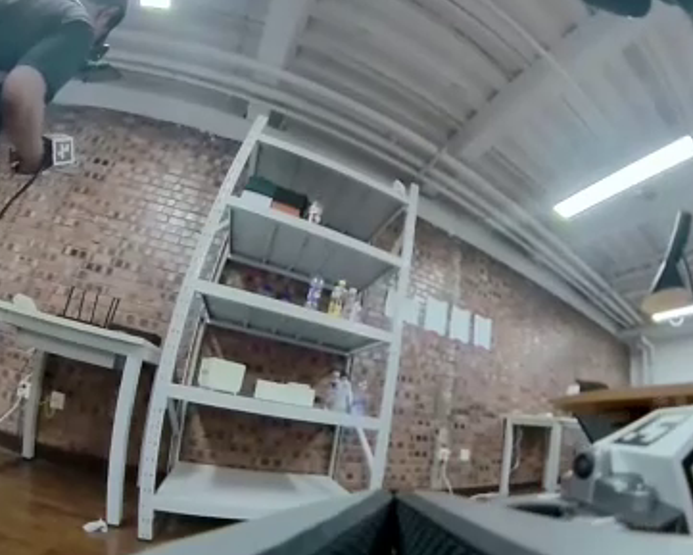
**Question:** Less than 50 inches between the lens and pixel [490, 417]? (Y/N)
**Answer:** N

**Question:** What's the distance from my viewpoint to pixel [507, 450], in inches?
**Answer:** 73.9 inches

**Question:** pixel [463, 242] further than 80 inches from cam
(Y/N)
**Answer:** Y

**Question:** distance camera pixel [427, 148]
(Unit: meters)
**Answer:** 2.014 meters

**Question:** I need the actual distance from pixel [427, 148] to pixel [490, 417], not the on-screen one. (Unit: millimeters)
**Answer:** 2153 millimeters

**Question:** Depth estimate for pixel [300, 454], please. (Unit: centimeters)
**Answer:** 144.9 centimeters

